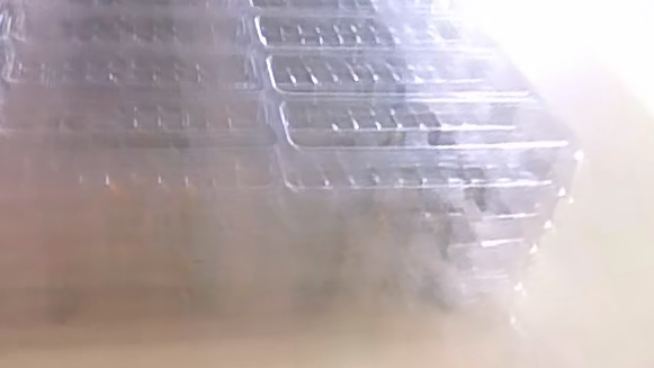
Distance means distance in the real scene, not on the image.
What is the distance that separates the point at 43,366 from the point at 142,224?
0.365 ft

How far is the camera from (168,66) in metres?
0.48

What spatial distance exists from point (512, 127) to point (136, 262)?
24.2 cm

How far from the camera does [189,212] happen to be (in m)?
0.39

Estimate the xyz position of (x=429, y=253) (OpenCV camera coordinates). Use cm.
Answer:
(6.4, 4.3, 47.7)

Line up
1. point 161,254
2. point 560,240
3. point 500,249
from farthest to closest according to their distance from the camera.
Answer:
point 560,240, point 500,249, point 161,254

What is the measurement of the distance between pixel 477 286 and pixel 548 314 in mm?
59

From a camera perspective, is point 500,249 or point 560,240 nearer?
point 500,249

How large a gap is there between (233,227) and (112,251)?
0.07 metres

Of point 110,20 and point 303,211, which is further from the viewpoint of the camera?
point 110,20

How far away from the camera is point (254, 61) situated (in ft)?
1.56

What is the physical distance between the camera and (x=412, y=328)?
0.49 meters

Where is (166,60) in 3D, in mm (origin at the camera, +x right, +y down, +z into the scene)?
(-111, -85, 485)

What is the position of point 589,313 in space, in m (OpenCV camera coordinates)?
(0.179, 0.088, 0.534)

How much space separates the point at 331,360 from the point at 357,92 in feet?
0.58

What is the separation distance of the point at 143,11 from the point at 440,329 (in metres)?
0.31

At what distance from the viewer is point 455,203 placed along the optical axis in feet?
1.47

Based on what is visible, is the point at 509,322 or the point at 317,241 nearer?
the point at 317,241

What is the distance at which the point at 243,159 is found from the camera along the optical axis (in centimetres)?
41.3

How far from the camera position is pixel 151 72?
478mm

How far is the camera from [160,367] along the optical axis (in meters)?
0.44

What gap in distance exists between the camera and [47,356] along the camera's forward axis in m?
0.43

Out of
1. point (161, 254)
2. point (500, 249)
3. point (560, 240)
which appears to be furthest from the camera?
point (560, 240)
